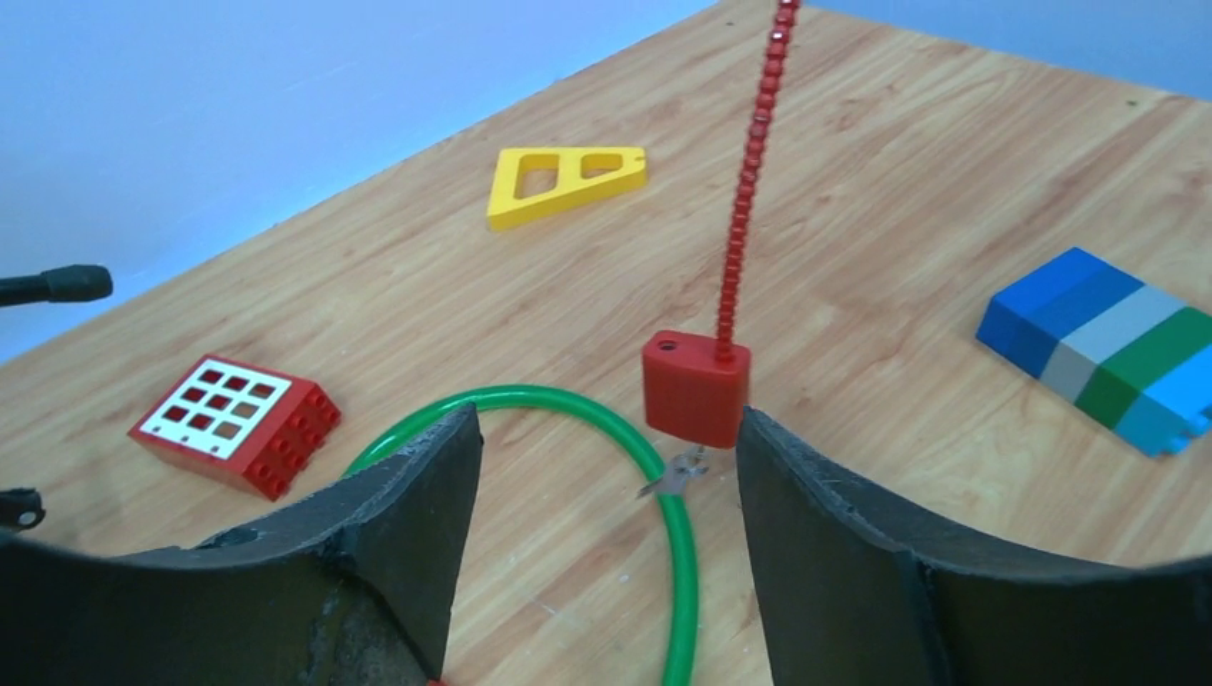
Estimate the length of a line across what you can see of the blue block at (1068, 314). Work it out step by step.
Physical span ≈ 7.1 cm
Endpoints: (1013, 363), (1120, 270)
Apparent span = √((1120 - 1013)² + (363 - 270)²) = 142 px
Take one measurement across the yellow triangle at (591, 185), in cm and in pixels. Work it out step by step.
Physical span ≈ 12.1 cm
Endpoints: (492, 190), (645, 183)
Apparent span = √((645 - 492)² + (190 - 183)²) = 153 px
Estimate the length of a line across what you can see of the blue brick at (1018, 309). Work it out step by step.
Physical span ≈ 7.0 cm
Endpoints: (982, 341), (1084, 252)
Apparent span = √((1084 - 982)² + (341 - 252)²) = 135 px
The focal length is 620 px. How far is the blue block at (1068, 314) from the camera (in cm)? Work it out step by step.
Distance from the camera = focal length × physical span / apparent span = 620 × 7.1 / 142 = 31.0 cm
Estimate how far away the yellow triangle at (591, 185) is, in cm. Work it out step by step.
Distance from the camera = focal length × physical span / apparent span = 620 × 12.1 / 153 = 49.0 cm
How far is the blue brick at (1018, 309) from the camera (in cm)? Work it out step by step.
Distance from the camera = focal length × physical span / apparent span = 620 × 7.0 / 135 = 32.1 cm
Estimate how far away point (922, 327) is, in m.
0.351
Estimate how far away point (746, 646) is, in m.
0.256
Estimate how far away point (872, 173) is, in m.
0.453
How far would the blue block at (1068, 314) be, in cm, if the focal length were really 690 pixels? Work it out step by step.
Distance from the camera = focal length × physical span / apparent span = 690 × 7.1 / 142 = 34.5 cm
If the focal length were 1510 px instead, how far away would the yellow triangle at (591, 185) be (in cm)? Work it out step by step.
Distance from the camera = focal length × physical span / apparent span = 1510 × 12.1 / 153 = 119.4 cm
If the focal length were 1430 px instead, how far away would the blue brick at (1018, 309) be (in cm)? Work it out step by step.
Distance from the camera = focal length × physical span / apparent span = 1430 × 7.0 / 135 = 74.1 cm
